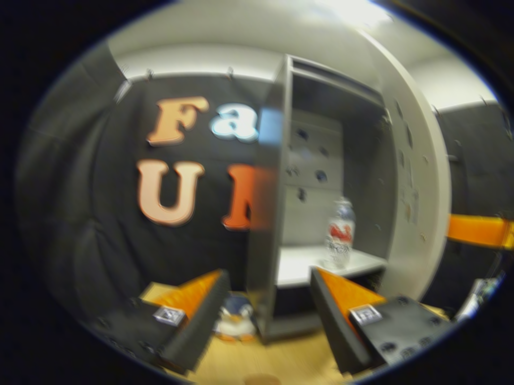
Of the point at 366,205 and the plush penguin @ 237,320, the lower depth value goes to the plush penguin @ 237,320.
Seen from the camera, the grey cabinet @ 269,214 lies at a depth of 322 mm.
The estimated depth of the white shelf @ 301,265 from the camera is 391 mm.
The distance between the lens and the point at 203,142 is 737 mm.
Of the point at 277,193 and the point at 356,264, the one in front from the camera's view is the point at 277,193.
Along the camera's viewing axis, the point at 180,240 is 679 mm out.
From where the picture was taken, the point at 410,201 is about 307 mm away.
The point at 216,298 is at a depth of 103 mm.
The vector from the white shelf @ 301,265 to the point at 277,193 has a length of 247 mm.
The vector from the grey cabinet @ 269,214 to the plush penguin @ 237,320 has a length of 327 mm.
